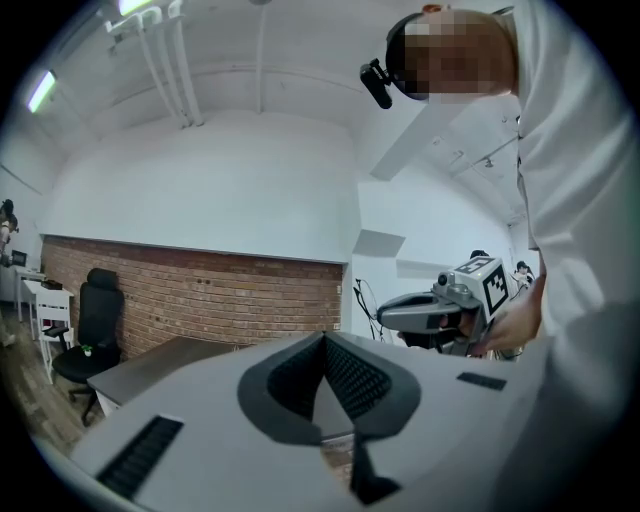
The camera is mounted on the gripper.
Can you tell how far the point at [206, 236] is from the camera (centimeters)? 91.9
At what distance from the camera does the point at [218, 347] appear (centimeters)? 83.1
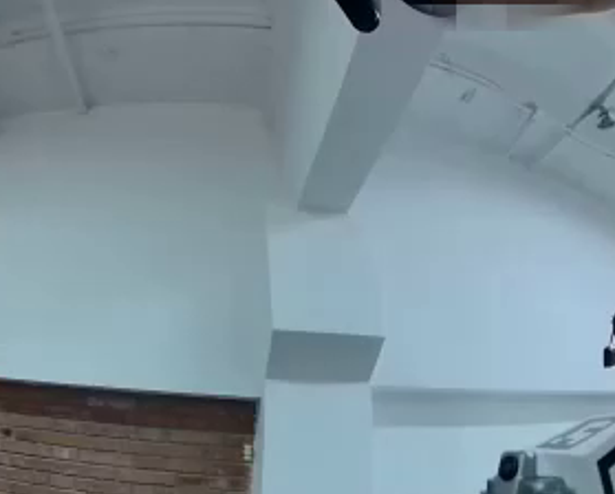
Can you tell how far the point at [316, 378] is from the camera (centimeters)? 116.2
At what distance from the camera does the point at [270, 417] appear (centimeters)? 104.5
